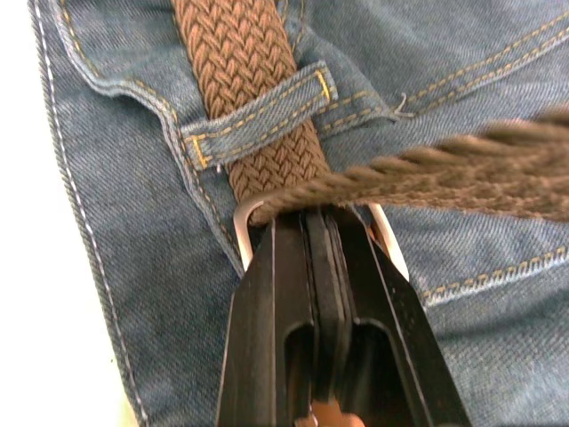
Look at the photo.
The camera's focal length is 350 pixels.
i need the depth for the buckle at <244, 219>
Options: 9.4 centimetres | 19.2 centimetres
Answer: 9.4 centimetres
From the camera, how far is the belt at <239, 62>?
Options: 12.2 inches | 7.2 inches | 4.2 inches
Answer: 4.2 inches
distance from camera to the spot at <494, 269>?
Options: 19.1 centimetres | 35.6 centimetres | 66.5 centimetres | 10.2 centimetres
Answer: 10.2 centimetres
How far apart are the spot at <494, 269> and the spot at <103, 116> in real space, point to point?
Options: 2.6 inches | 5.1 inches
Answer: 5.1 inches
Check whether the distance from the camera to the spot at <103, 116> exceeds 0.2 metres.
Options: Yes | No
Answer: No
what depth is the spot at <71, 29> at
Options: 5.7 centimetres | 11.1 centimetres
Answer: 11.1 centimetres
